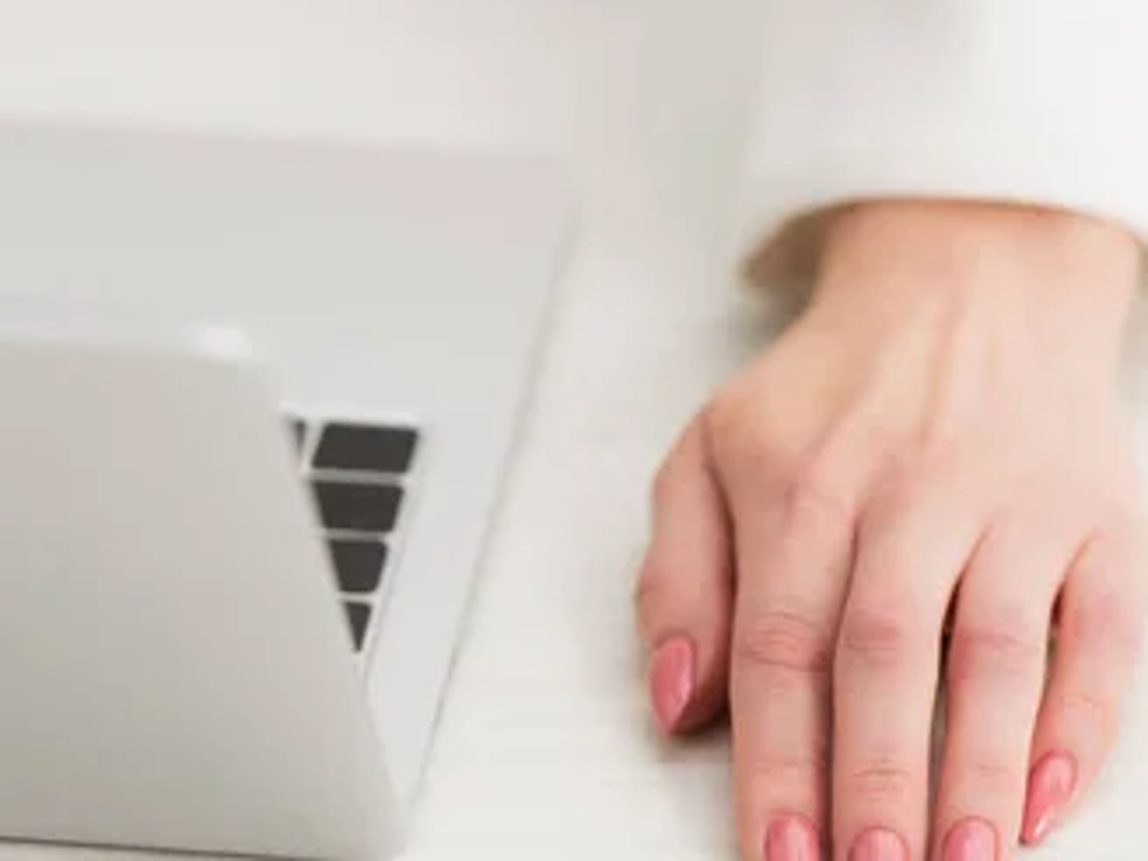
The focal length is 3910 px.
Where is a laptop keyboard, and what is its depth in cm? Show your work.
Position in the image: (358, 505)
Opposite edges: (351, 421), (362, 652)
Size in the image = √((362 − 351)² + (652 − 421)²) = 231 px
Real size ≈ 4.5 cm
Distance = focal length × real size / size in the image = 3910 × 4.5 / 231 = 76.2 cm
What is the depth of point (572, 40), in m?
0.886
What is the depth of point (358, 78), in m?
0.879
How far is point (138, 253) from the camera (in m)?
0.823
